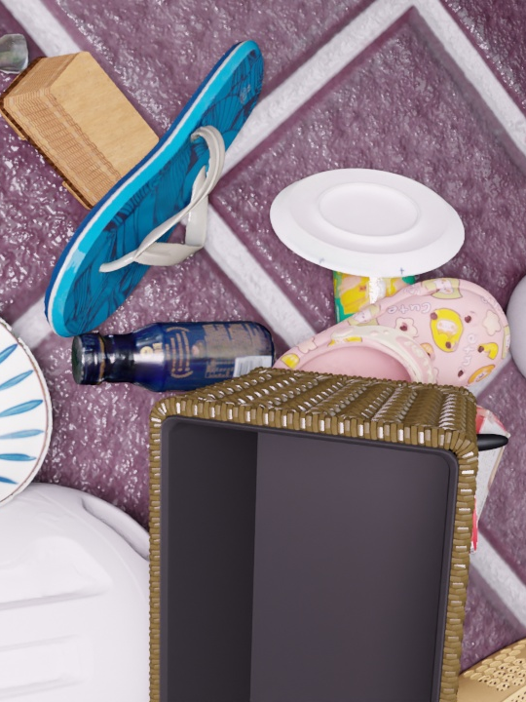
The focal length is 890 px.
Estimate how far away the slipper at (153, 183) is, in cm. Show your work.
Edge pixels: (264, 69), (49, 321)
True span across the line of sight ≈ 25.5 cm
Span in pixels = √((264 - 49)² + (321 - 69)²) = 331 px
Distance from the camera = focal length × true span / span in pixels = 890 × 25.5 / 331 = 68.6 cm
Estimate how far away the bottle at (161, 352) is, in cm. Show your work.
Edge pixels: (70, 358), (275, 354)
True span across the line of sight ≈ 16.3 cm
Span in pixels = √((275 - 70)² + (358 - 354)²) = 205 px
Distance from the camera = focal length × true span / span in pixels = 890 × 16.3 / 205 = 70.8 cm
